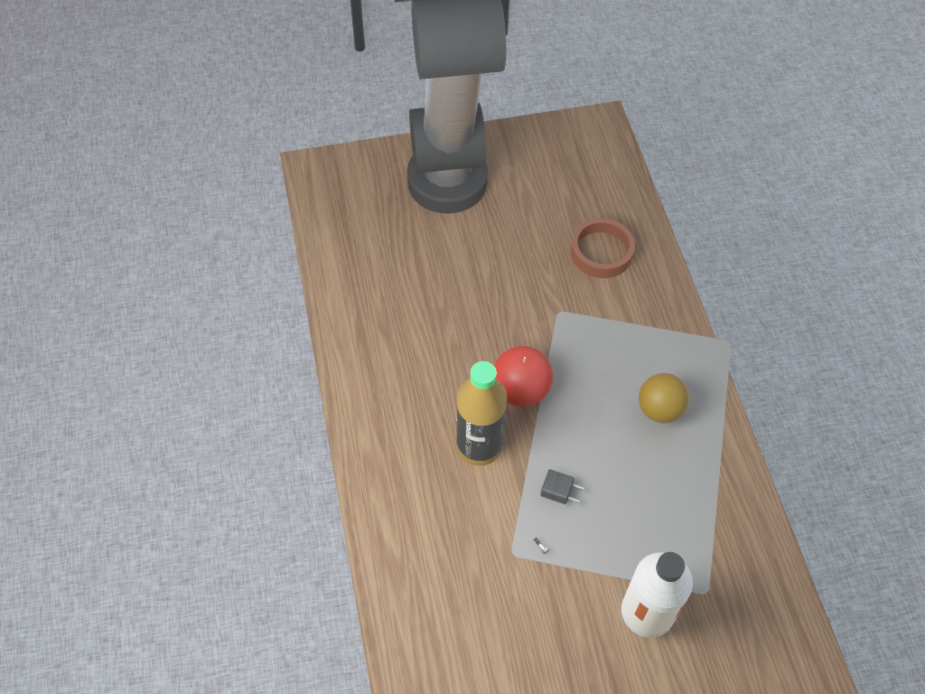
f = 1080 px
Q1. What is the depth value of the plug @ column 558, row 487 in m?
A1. 1.37 m.

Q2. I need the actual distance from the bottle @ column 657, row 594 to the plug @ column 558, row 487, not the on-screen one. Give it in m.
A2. It's about 0.22 m.

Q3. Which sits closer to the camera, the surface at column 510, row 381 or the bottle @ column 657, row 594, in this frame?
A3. It looks like the bottle @ column 657, row 594 is nearer.

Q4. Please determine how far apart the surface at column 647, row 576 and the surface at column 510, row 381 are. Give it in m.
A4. It comes to 0.33 m.

